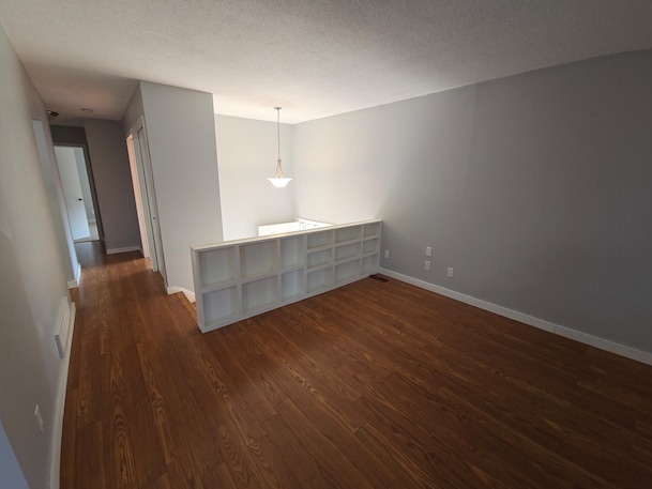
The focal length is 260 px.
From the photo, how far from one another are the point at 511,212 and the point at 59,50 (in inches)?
174

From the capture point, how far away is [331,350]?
7.75 ft

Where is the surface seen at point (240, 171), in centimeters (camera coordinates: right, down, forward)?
(-168, -143, 516)

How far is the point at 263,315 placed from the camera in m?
2.93

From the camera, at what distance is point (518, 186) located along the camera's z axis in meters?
2.73

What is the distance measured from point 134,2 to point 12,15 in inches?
35.7

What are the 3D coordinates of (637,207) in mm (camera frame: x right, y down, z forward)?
(2524, -304, 2157)

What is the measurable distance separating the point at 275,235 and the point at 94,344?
75.7 inches

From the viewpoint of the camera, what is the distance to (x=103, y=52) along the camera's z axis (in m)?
2.21

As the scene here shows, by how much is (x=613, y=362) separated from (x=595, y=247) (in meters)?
0.98

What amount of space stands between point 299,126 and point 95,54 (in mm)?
3552

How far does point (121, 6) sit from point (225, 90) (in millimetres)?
1683

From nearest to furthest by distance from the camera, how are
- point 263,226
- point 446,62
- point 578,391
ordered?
point 578,391 → point 446,62 → point 263,226

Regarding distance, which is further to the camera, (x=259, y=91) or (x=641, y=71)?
(x=259, y=91)

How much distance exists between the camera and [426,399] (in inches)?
73.0

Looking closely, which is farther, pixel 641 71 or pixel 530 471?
pixel 641 71

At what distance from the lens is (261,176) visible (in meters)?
5.44

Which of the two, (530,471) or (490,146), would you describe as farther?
(490,146)

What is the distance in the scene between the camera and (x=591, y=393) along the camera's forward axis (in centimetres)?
194

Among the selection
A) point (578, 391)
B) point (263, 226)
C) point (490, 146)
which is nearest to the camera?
point (578, 391)

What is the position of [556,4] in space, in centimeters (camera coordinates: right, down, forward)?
(134, -139, 154)

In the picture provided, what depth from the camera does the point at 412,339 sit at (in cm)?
254

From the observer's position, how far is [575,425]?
66.5 inches
